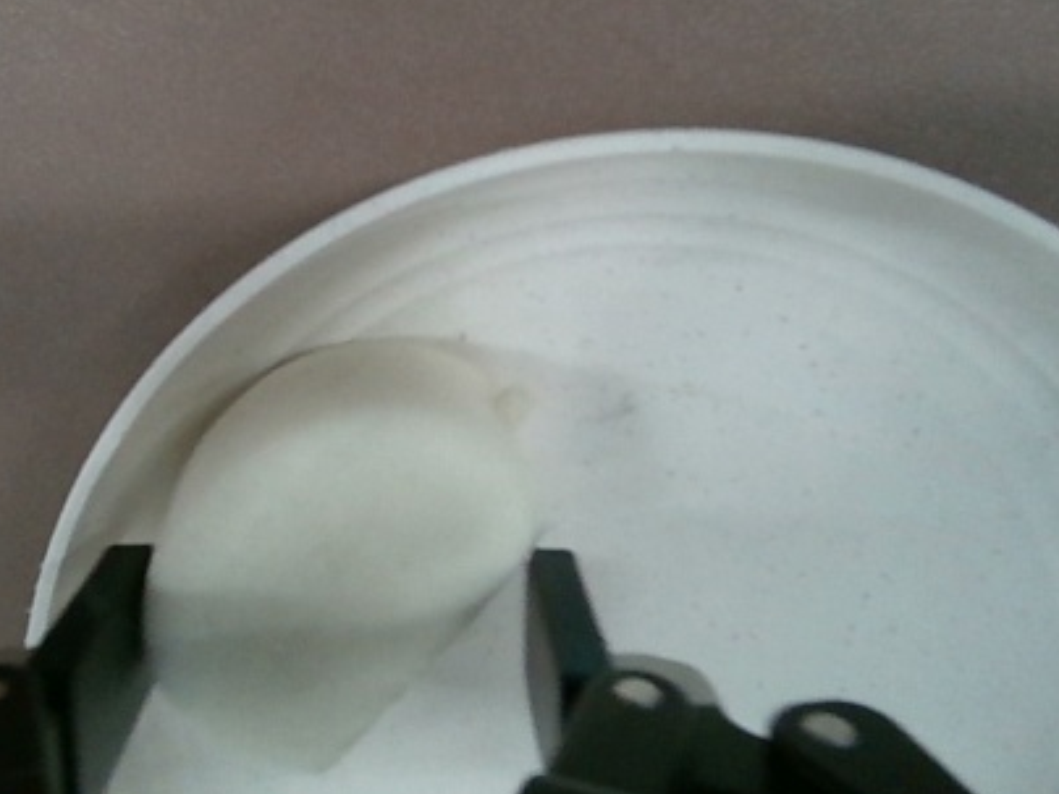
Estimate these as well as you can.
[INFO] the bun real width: 1.8 inches.
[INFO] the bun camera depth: 5.5 inches.
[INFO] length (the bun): 2.6 inches.
